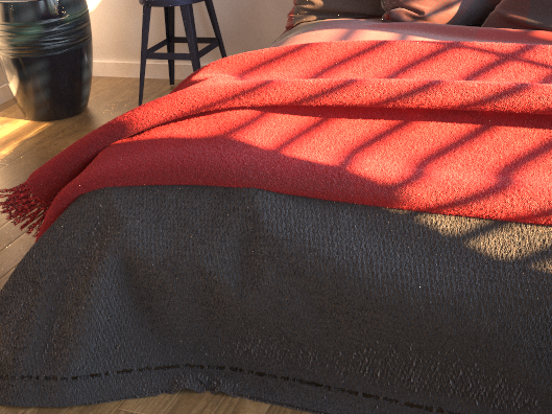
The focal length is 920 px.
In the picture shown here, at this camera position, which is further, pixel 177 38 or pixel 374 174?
pixel 177 38

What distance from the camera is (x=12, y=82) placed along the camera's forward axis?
4.06 meters

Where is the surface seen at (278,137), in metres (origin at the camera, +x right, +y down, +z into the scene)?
(0.00, -0.16, 2.18)

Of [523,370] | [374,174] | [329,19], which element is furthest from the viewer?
[329,19]

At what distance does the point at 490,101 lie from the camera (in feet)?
6.71

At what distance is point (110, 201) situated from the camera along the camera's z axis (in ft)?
7.24

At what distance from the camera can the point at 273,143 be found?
84.9 inches

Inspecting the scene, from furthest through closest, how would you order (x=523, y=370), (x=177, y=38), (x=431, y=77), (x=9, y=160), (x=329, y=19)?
(x=177, y=38), (x=9, y=160), (x=329, y=19), (x=431, y=77), (x=523, y=370)

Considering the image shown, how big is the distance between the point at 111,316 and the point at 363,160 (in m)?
0.69

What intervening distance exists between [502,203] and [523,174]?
11 centimetres

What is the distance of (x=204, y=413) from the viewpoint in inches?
82.4

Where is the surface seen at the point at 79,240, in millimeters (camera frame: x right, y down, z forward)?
(-472, 81, 2194)

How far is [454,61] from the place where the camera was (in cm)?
237

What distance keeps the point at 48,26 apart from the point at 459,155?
2.39 meters

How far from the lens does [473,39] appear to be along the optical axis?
2894 mm

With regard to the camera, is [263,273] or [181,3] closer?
[263,273]

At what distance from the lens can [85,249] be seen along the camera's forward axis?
7.17 feet

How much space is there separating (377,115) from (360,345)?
55cm

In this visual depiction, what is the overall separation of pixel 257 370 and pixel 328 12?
64.3 inches

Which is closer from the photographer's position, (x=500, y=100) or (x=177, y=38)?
(x=500, y=100)

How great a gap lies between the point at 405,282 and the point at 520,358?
0.88 feet

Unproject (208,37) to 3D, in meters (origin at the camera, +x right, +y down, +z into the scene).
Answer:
(-0.33, -0.81, 4.47)

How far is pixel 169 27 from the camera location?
4.36 m
